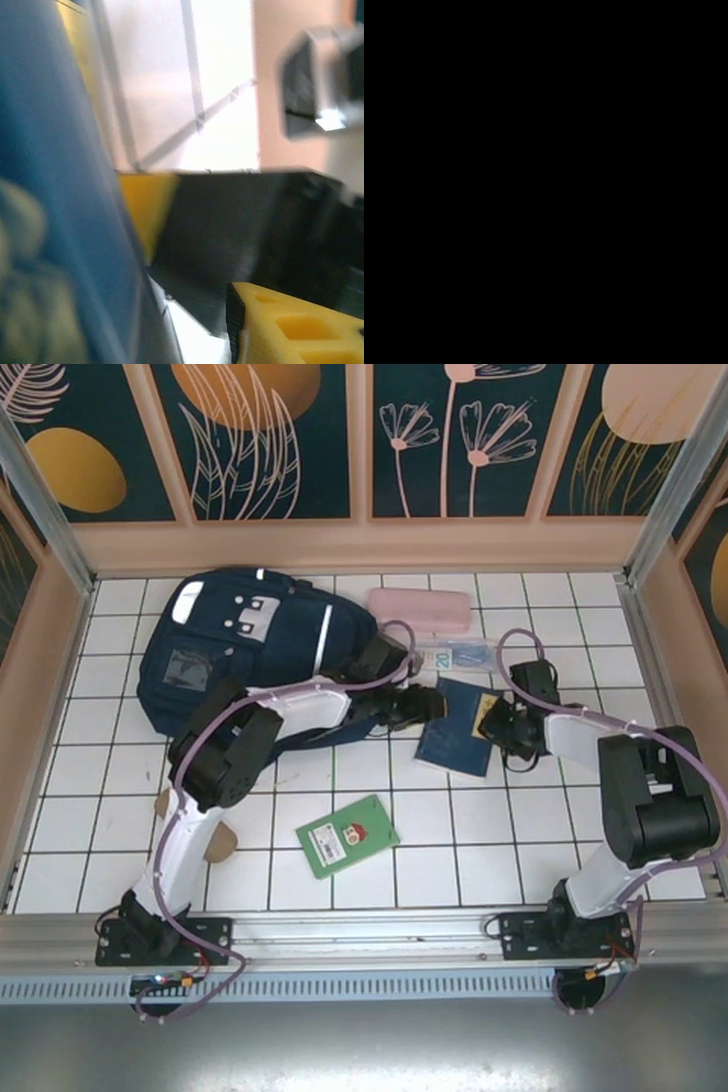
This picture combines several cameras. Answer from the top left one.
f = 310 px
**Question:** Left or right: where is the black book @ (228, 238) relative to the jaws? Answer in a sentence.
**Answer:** The answer is right.

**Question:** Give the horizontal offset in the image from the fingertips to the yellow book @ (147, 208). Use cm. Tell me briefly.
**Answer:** 0.7 cm left, roughly.

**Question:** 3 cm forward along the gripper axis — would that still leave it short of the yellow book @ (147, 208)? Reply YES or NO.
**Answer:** NO

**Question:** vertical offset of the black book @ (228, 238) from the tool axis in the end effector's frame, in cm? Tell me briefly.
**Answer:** 1.5 cm up relative to the gripper axis.

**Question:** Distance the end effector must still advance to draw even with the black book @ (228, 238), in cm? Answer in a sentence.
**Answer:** I'd say 0.9 cm.

